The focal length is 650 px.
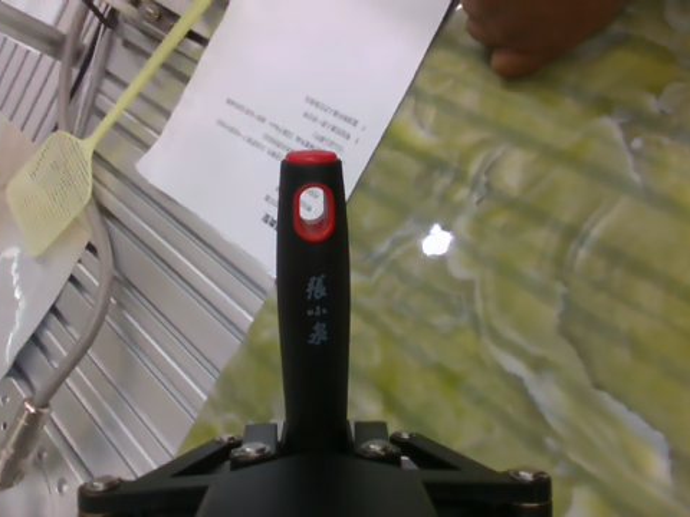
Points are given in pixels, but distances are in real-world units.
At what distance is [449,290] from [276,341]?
0.496 feet

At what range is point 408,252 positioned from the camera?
1.534ft

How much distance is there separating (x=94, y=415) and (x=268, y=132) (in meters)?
0.318

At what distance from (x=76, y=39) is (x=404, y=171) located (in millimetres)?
467

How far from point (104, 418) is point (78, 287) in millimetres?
144

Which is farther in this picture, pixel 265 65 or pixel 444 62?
pixel 265 65

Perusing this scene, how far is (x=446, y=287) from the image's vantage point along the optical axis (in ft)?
1.468

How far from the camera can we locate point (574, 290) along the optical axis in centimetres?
40.2

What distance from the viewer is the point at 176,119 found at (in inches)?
24.82

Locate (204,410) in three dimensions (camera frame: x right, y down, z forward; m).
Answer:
(-0.118, 0.127, 0.545)

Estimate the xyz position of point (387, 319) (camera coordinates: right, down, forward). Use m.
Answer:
(0.030, 0.044, 0.467)

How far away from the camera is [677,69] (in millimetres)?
391

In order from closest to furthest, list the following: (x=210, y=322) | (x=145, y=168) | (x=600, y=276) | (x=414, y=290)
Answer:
1. (x=600, y=276)
2. (x=414, y=290)
3. (x=210, y=322)
4. (x=145, y=168)

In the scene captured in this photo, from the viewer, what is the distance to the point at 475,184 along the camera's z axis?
449 mm

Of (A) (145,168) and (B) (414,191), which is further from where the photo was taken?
(A) (145,168)

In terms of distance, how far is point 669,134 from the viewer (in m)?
0.388

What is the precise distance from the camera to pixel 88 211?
66.9cm

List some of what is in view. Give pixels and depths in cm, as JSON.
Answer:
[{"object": "printed sheet", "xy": [293, 99], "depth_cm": 55.2}, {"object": "yellow fly swatter", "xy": [52, 181], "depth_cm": 70.9}]
